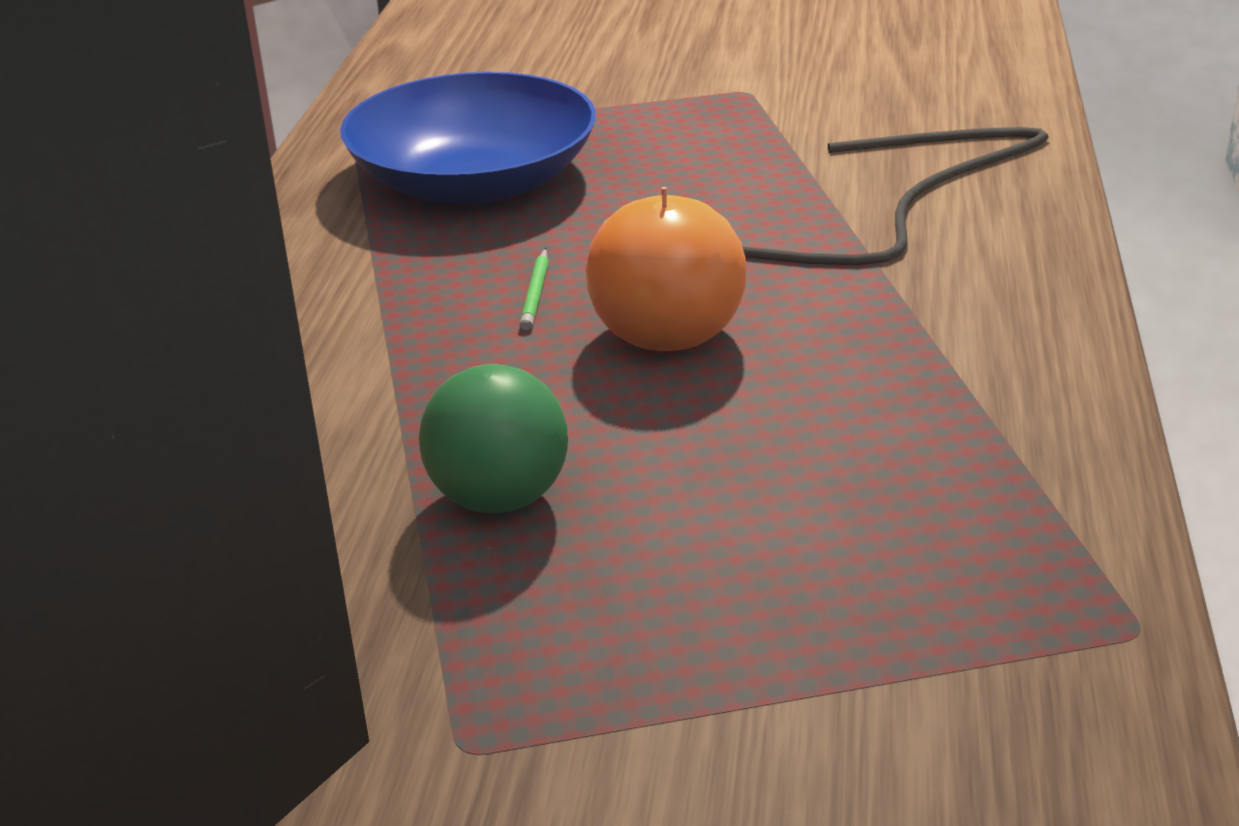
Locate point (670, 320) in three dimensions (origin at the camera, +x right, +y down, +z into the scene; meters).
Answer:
(0.025, -0.046, 0.802)

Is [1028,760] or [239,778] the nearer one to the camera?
[239,778]

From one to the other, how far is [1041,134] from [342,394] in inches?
19.55

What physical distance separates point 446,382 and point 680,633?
0.509 feet

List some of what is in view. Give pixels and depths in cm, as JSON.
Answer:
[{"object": "ball", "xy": [493, 438], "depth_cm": 68.8}, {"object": "pen", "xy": [534, 292], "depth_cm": 88.6}]

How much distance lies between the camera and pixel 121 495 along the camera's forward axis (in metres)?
0.368

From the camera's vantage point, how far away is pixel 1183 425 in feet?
7.658

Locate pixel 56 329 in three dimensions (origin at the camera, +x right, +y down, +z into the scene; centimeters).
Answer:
(-11.9, -1.8, 33.9)

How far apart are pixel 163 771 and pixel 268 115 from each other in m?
1.699

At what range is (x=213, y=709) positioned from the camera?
0.417 m

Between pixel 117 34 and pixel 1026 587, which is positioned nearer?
pixel 117 34

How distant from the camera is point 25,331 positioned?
1.092ft

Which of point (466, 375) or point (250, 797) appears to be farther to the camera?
point (466, 375)

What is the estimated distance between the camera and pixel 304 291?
912mm

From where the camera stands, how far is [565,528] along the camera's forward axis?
719 millimetres

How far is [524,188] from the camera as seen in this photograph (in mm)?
971

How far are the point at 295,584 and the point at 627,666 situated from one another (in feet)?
0.779

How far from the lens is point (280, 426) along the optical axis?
406 mm
